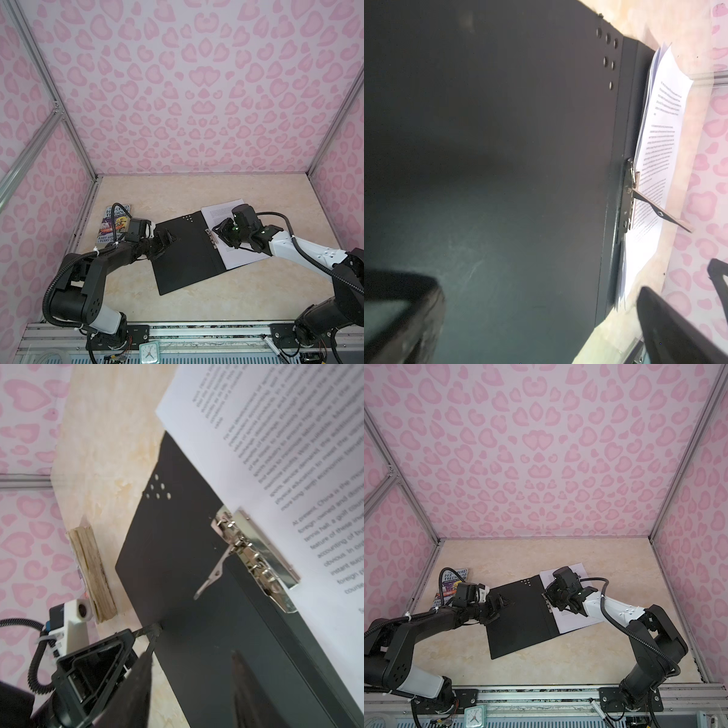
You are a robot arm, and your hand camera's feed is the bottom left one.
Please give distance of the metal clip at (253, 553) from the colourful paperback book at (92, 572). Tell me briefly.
Somewhere around 0.366 m.
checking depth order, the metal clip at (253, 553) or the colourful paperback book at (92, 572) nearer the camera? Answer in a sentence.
The metal clip is nearer.
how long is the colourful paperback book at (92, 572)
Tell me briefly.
Estimated 0.193 m.
